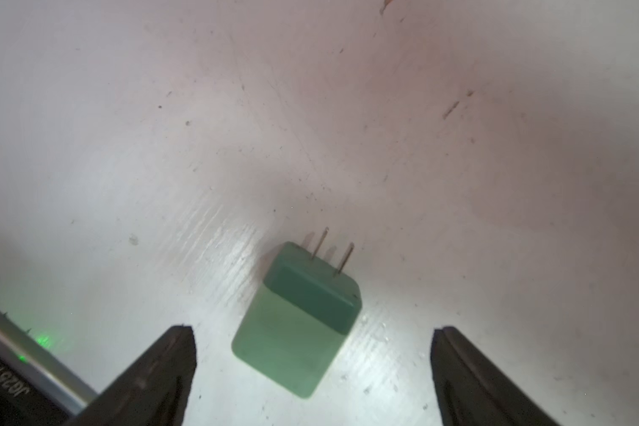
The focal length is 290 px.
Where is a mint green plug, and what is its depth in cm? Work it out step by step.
Location: (299, 320)
Opposite edges: (261, 283), (349, 334)
Size in the image = √((349 - 261)² + (334 - 283)²) = 102 px
Physical size ≈ 4.0 cm
Depth = focal length · physical size / size in the image = 290 · 4.0 / 102 = 11.4 cm
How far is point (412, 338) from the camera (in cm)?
13.7
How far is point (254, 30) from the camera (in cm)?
13.9
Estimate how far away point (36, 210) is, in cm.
14.7
